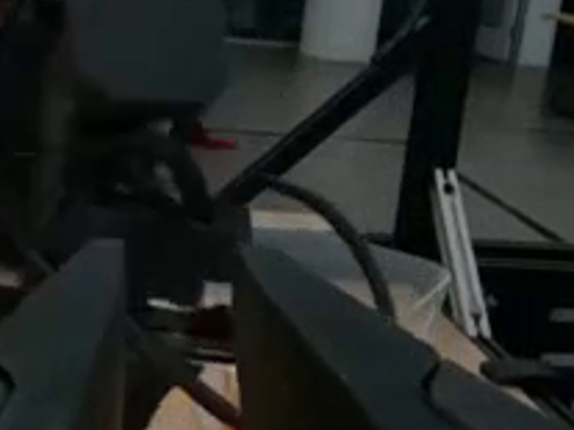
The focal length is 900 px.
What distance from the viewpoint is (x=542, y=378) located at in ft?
2.322

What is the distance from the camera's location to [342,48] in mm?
5212

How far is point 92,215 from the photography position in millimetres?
329

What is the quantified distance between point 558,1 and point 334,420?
5622 millimetres

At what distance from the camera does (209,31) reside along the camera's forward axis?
0.338 metres

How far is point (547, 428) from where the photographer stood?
70 millimetres

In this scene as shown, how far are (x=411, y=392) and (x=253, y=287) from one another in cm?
2.7

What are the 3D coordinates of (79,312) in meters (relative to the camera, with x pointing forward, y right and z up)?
(0.084, -0.020, -0.009)

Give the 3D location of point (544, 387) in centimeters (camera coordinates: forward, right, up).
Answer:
(70.8, 18.0, -12.2)

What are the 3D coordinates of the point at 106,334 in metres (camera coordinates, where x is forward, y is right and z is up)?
(0.080, -0.016, -0.011)

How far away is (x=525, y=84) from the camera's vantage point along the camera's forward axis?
5.305m

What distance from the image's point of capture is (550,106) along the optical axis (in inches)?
209.77

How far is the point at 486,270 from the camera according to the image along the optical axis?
87.1 cm

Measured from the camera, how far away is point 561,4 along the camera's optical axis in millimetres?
5361
